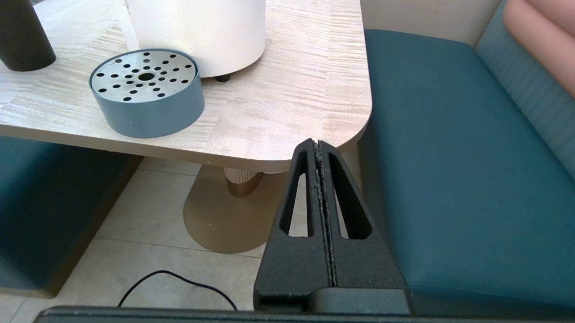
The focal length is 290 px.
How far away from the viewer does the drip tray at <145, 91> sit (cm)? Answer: 31.9 centimeters.
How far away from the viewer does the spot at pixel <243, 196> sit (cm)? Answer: 116.4 centimeters.
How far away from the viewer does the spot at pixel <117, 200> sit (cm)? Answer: 108.0 centimeters.
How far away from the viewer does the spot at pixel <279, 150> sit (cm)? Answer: 32.6 centimeters.
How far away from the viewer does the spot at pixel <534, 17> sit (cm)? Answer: 92.1 centimeters.
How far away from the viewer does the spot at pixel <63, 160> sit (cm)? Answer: 77.5 centimeters.
